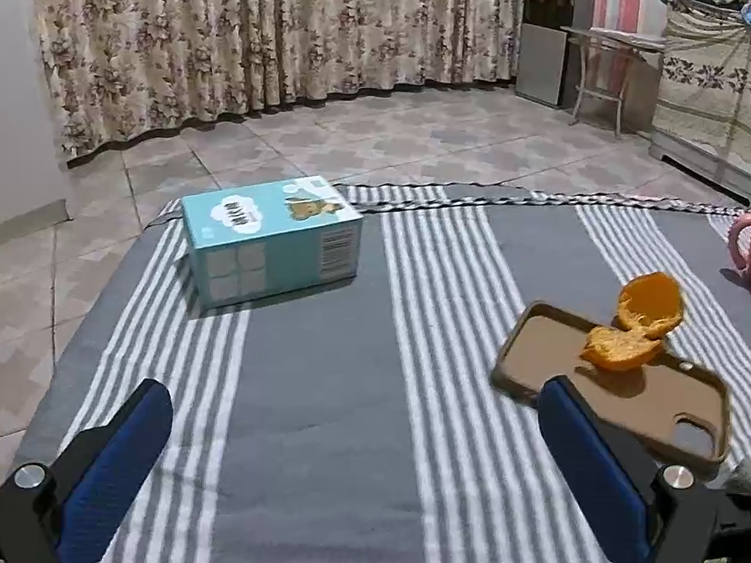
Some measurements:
the teal carton width - 10.8 cm
distant one of the peel, the striped cloth - the peel
the teal carton depth - 26.2 cm
the case depth - 21.0 cm
